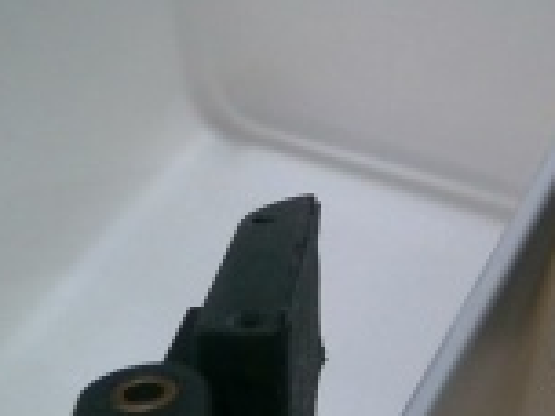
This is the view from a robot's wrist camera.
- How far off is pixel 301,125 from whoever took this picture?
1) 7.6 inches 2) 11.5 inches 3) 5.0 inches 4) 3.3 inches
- 2) 11.5 inches
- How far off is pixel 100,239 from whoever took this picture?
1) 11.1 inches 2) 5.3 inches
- 1) 11.1 inches
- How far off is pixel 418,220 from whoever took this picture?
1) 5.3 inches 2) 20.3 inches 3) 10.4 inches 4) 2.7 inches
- 3) 10.4 inches
